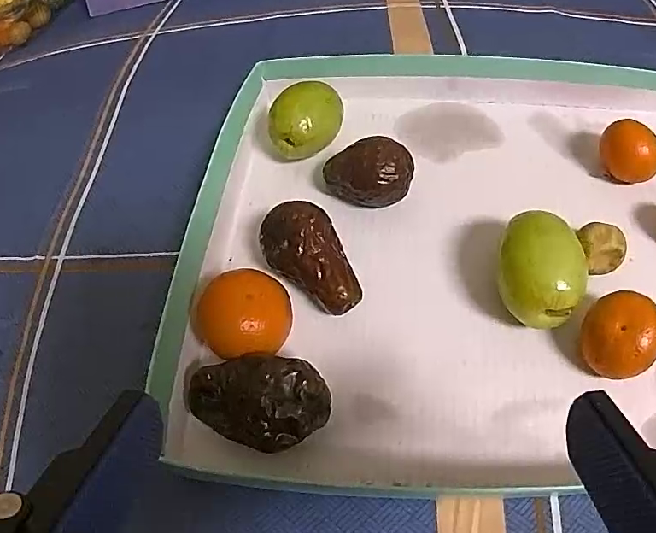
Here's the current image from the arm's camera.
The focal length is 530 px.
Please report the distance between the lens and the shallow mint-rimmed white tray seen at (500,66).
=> 275 mm
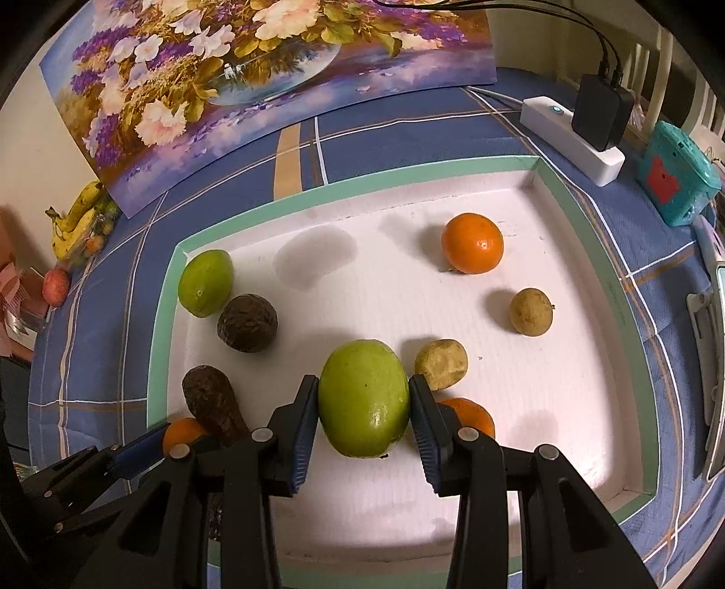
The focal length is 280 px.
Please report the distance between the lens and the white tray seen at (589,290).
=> 129 mm
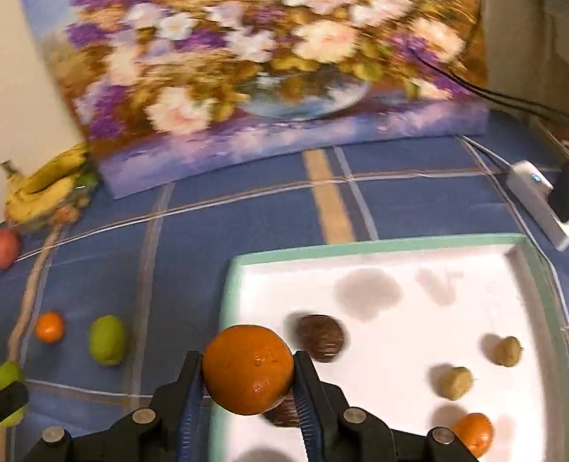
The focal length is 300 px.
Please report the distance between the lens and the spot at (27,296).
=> 321 mm
